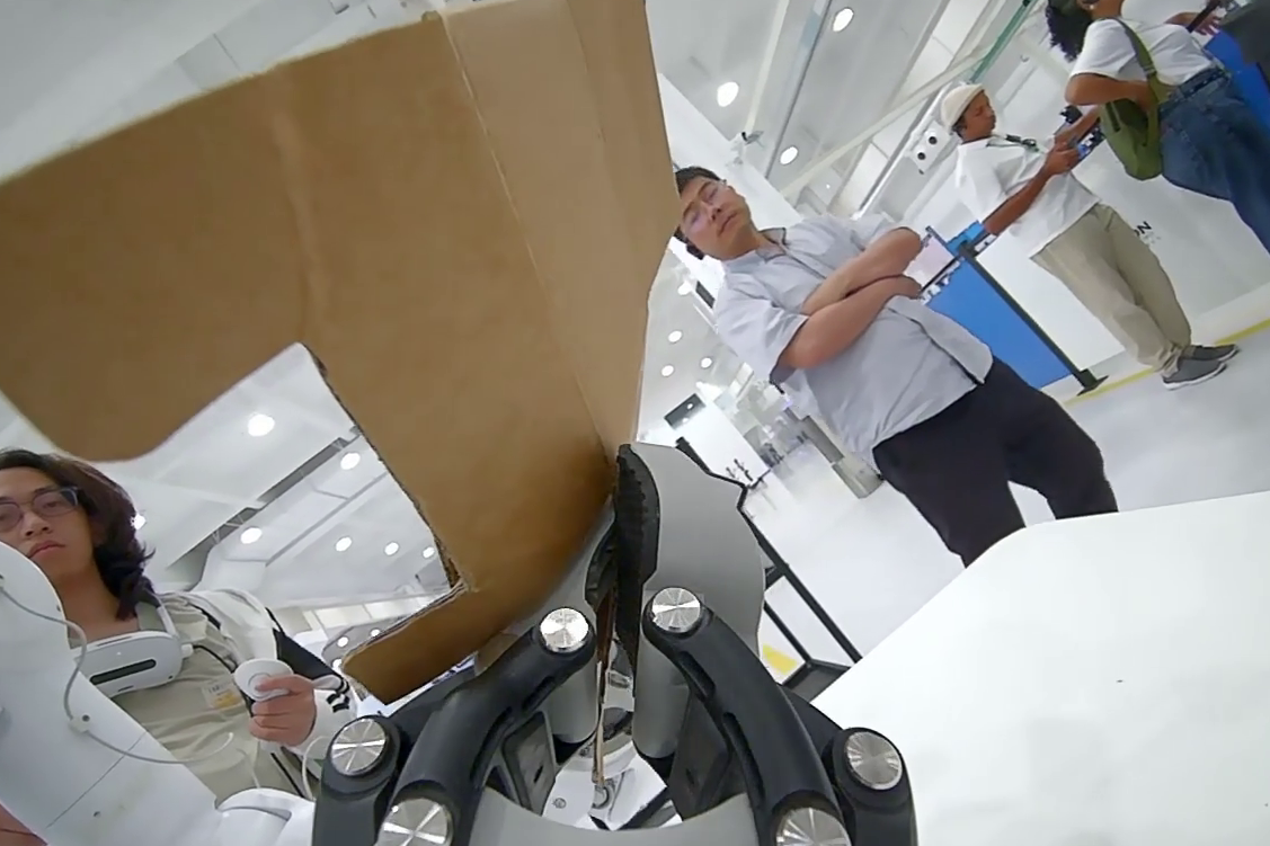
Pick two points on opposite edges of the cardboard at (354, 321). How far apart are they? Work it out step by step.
True size: about 8.8 cm
Opposite edges: (260, 76), (479, 646)
Size in pixels = sqrt((479 - 260)^2 + (646 - 76)^2) = 611 px
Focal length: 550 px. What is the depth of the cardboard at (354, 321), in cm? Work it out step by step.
Distance from the camera = focal length * true size / size in pixels = 550 * 8.8 / 611 = 7.9 cm
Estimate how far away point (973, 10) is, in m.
3.869
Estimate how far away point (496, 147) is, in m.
0.085
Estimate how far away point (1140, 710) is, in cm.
28.6
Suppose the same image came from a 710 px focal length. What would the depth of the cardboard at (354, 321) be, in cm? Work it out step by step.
Distance from the camera = focal length * true size / size in pixels = 710 * 8.8 / 611 = 10.2 cm
